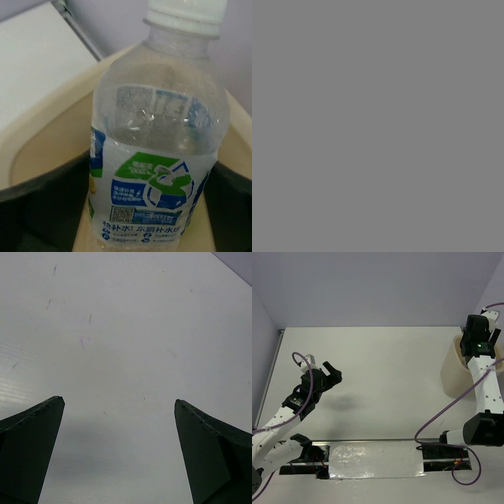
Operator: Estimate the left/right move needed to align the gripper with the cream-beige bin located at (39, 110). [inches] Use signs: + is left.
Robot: 3.1
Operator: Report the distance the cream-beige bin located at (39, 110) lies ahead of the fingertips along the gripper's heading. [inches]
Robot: 1.2
